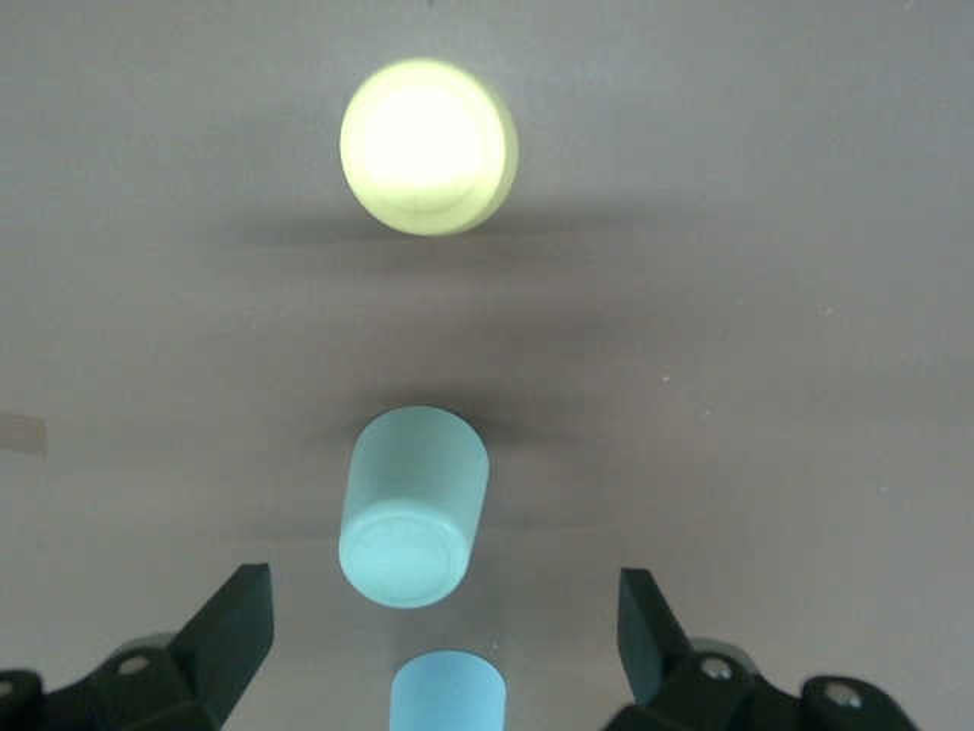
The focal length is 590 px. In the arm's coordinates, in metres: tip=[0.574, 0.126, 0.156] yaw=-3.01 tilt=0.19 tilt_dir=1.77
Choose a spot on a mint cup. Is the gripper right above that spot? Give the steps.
Mint cup: at (420, 465)
Spot straight below the gripper: (463, 390)
Offset right in the picture ≈ -0.019 m
Offset up in the picture ≈ -0.018 m
Picture right, in the arm's axes = (cos(yaw), sin(yaw)) = (cos(-3.01), sin(-3.01)) = (-0.991, -0.131)
Picture up, in the arm's axes = (-sin(yaw), cos(yaw)) = (0.131, -0.991)
Move = offset right × picture right + offset up × picture up = -0.019 × (-0.991, -0.131) + (-0.018) × (0.131, -0.991) = (0.016, 0.020) m
New position = tip + move = (0.574, 0.126) + (0.016, 0.020) = (0.590, 0.146) m
Distance to move = √(0.016² + 0.020²) = 0.026 m
Lined up (within 0.02 m)? 0.026 ≥ 0.02, so no
